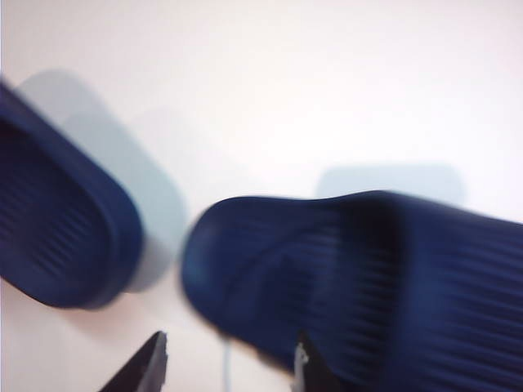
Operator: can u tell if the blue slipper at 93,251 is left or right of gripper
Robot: left
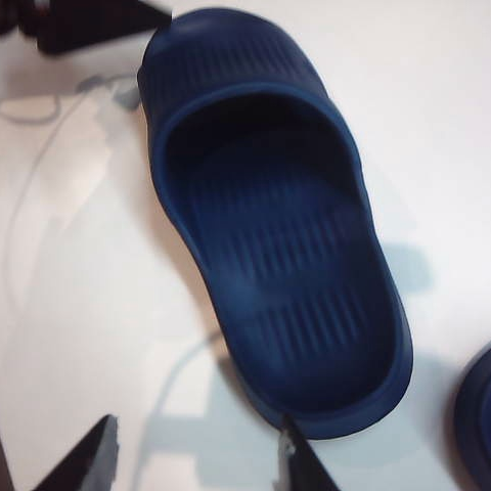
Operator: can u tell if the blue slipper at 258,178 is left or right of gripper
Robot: right
